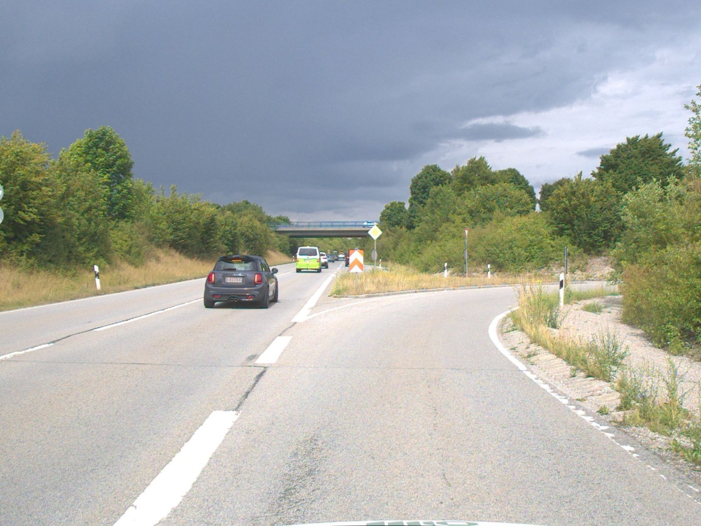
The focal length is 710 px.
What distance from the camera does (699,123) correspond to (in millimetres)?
13403

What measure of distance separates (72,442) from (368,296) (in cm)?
1888

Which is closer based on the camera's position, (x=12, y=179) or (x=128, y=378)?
(x=128, y=378)

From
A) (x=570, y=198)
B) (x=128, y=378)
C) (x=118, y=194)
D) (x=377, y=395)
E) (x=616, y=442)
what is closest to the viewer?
(x=616, y=442)

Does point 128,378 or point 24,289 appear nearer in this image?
point 128,378

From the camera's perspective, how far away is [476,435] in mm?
5913

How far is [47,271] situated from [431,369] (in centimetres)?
2534

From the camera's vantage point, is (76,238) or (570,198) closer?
(76,238)

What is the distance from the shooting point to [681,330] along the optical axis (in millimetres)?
12554

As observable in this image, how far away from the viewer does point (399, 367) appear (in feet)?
31.3

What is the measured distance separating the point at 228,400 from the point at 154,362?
9.87 ft

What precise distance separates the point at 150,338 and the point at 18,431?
6.38m

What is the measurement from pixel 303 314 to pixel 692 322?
8.84 m

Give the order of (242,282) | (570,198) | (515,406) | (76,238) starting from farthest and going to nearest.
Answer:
(570,198) → (76,238) → (242,282) → (515,406)

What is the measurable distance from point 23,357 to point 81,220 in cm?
2734

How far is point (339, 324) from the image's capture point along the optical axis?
15.2 m

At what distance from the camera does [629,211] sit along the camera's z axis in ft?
70.8

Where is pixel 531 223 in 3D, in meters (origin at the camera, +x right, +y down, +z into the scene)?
(13.02, -2.72, 50.27)

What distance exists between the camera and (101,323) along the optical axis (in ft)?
49.3

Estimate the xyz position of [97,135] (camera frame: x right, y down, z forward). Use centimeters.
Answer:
(-1575, -758, 4490)

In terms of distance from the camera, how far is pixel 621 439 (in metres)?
5.77

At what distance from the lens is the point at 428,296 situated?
25028 mm

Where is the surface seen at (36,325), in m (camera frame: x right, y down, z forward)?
(-6.20, 1.18, 14.30)
